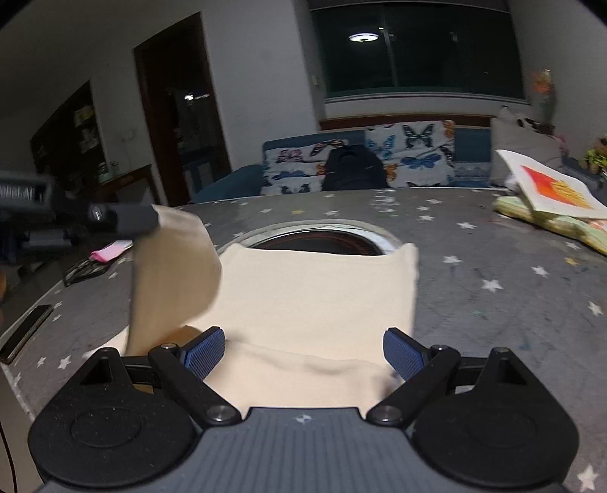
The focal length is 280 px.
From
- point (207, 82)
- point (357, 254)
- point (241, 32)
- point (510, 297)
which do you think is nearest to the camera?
point (510, 297)

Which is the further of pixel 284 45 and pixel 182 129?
pixel 182 129

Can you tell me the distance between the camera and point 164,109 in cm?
236.1

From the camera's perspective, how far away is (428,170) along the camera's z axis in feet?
5.163

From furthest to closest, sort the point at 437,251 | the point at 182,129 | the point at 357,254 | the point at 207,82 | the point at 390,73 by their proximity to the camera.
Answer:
the point at 182,129, the point at 390,73, the point at 207,82, the point at 357,254, the point at 437,251

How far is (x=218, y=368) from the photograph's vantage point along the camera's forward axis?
0.224 m

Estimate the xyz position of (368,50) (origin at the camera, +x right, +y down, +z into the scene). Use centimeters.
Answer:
(60.9, -198.4, 203.8)

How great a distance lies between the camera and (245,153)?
2.169m

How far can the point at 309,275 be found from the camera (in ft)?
1.132

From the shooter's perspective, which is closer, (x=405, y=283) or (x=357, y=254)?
(x=405, y=283)

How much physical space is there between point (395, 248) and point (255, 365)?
0.251m

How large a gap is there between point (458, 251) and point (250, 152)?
6.956 ft

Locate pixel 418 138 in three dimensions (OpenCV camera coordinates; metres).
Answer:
(0.733, -0.790, 1.572)

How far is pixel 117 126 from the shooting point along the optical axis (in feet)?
7.470

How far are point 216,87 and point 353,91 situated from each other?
125.6cm

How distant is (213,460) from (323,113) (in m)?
2.554

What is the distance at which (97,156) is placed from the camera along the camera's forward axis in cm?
257.2

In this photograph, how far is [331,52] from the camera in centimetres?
212.5

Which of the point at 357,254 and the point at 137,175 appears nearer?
the point at 357,254

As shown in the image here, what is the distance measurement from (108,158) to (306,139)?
235.8 cm

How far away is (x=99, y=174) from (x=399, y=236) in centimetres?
329.6

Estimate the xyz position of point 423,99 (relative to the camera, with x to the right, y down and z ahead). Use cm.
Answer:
(102.9, -139.9, 197.3)

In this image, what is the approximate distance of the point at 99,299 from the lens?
389 millimetres
